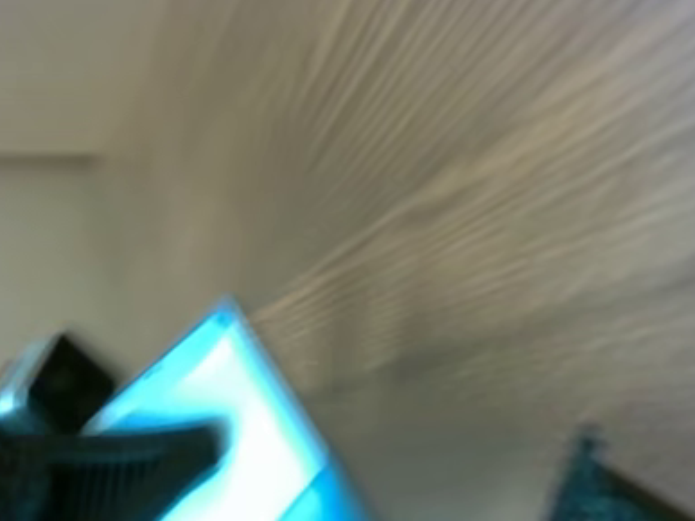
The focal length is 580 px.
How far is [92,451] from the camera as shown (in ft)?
0.587

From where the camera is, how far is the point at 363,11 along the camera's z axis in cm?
30.4

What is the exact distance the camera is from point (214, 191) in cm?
50.3

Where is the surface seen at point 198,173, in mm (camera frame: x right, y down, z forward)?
(-138, -80, 529)

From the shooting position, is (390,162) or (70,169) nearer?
(390,162)

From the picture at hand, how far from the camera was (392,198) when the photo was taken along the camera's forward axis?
0.301 meters

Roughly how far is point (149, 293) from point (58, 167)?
0.319 metres

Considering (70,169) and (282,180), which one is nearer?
(282,180)

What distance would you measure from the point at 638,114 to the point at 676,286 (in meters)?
0.056

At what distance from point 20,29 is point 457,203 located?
22.17 inches

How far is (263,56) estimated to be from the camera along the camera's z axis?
0.400 m

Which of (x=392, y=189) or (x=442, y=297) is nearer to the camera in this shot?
(x=442, y=297)

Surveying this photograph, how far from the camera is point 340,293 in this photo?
1.152 feet

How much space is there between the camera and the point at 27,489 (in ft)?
0.286

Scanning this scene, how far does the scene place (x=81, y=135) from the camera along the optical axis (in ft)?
2.655

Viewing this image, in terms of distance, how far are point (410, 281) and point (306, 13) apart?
0.579 ft

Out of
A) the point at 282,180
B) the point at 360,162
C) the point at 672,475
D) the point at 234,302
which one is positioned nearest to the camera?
the point at 672,475

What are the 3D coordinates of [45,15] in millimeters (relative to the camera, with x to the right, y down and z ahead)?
(-317, -258, 587)

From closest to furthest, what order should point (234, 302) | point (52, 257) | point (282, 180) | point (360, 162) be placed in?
point (360, 162)
point (282, 180)
point (234, 302)
point (52, 257)

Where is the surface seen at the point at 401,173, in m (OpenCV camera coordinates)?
(0.026, -0.043, 0.294)

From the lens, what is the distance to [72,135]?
31.65 inches

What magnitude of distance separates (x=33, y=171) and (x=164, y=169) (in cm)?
40.7

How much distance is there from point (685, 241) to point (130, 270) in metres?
0.736
